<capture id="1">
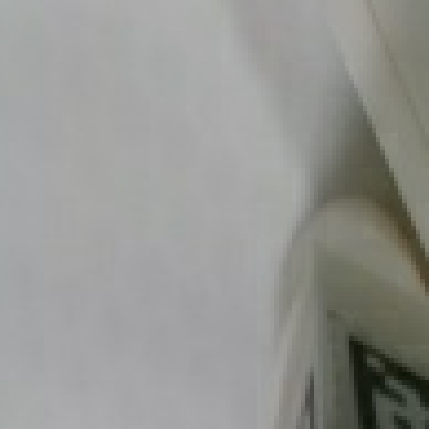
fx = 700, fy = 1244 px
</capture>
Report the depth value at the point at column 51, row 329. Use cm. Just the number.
15.6
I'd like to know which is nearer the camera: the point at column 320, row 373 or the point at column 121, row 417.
point at column 320, row 373
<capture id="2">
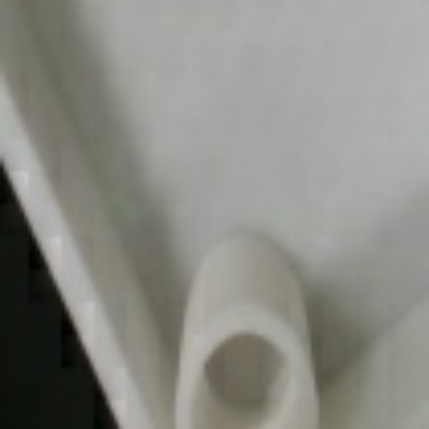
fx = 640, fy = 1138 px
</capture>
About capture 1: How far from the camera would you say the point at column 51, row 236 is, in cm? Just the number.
15.3
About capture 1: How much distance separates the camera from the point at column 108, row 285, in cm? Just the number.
15.3
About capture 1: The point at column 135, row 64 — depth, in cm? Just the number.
14.7
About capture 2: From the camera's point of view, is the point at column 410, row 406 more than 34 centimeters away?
No
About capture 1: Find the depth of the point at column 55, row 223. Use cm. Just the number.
15.3
